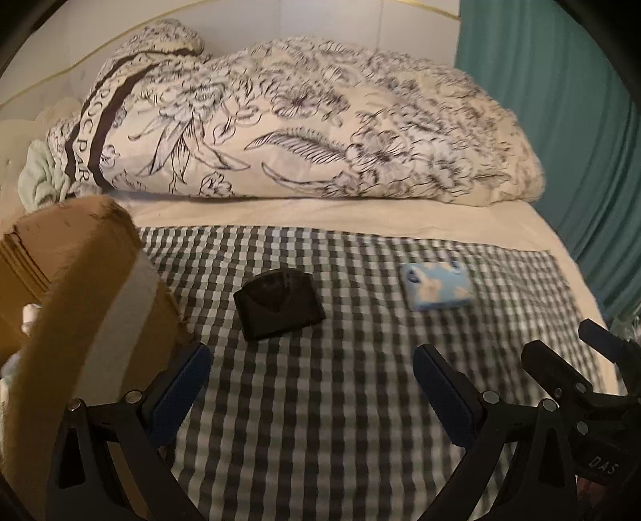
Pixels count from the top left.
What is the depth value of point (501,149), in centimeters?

About 34.0 cm

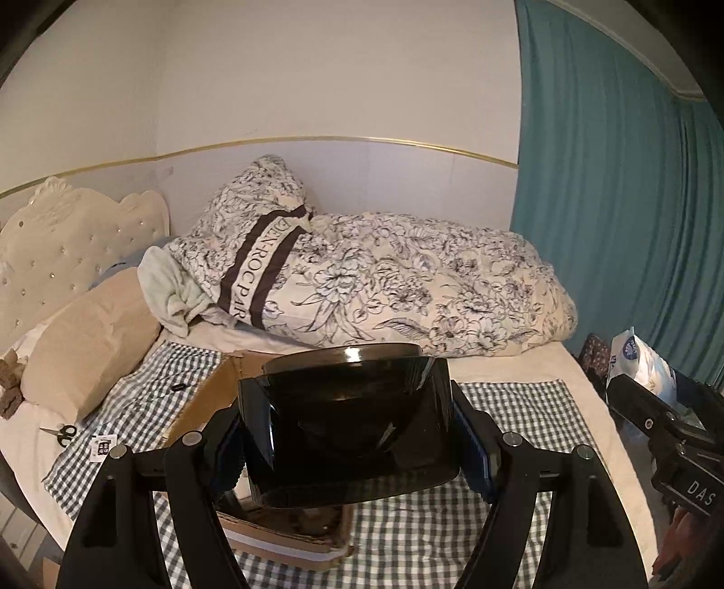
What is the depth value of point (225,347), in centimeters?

About 68.4 cm

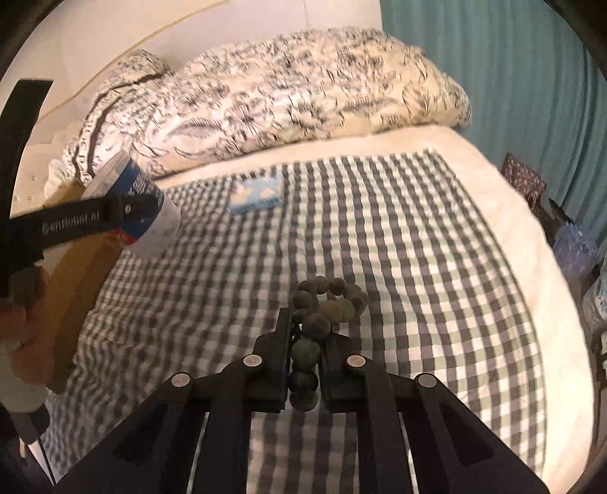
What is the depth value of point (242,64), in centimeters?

About 46.2 cm

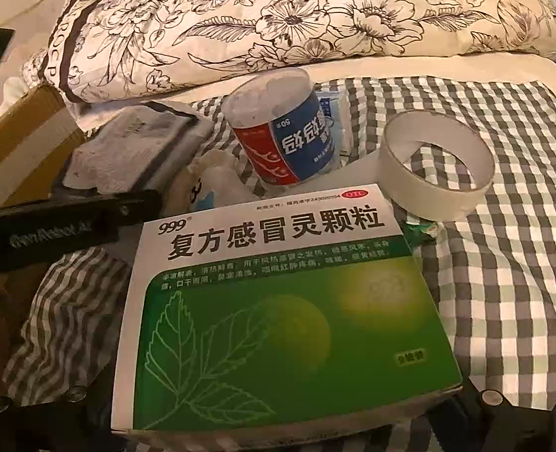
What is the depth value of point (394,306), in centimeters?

About 7.7 cm

